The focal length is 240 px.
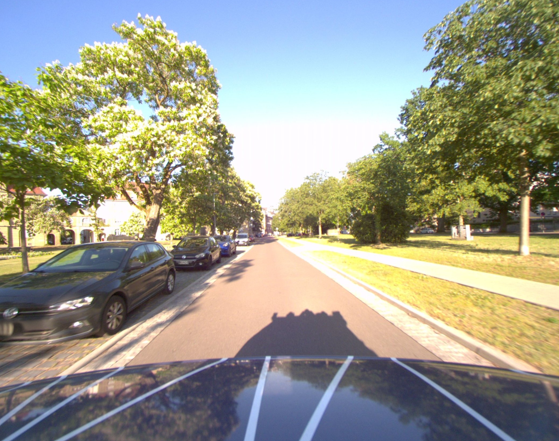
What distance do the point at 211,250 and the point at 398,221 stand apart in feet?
50.3

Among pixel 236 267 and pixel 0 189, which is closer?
pixel 0 189

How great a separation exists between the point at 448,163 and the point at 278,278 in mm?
8072

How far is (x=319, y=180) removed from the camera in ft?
126

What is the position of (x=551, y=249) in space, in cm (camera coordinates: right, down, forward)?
(1354, 147, 1273)

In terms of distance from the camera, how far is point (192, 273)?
10.0 m

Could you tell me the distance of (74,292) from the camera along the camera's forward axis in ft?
11.0

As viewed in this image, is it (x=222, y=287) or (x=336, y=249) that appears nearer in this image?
(x=222, y=287)

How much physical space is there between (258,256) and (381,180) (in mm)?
10135

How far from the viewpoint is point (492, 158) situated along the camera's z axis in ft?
34.7

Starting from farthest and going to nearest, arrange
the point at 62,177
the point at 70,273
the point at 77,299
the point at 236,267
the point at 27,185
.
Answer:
the point at 236,267 → the point at 62,177 → the point at 27,185 → the point at 70,273 → the point at 77,299

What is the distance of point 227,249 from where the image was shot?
15.7 metres

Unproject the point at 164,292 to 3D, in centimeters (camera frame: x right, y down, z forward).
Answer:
(-288, 178, 584)

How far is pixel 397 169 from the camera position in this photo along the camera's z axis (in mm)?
17179

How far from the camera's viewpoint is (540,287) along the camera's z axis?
6.02 metres

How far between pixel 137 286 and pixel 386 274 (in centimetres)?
726

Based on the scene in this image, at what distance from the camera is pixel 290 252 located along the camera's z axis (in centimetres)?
2024

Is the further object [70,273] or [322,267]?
[322,267]

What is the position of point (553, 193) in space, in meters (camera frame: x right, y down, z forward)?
(26.25, -2.48, 24.88)

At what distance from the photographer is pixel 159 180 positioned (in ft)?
70.1

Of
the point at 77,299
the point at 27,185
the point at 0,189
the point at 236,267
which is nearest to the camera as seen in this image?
the point at 77,299

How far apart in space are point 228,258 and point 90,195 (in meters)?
8.59

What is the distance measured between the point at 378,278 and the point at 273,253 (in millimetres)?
11683
